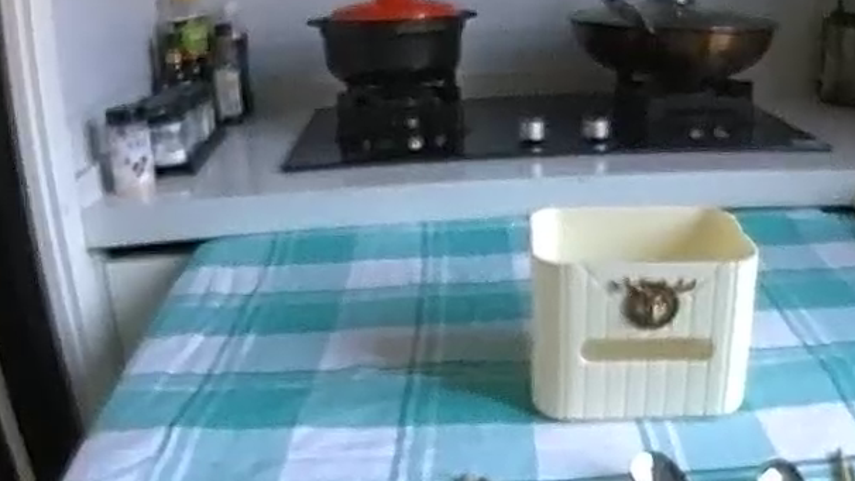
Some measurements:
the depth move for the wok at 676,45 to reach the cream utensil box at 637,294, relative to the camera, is closer
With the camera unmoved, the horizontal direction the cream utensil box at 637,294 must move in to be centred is left.
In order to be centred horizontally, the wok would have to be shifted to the left.
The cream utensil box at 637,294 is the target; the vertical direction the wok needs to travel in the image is down.
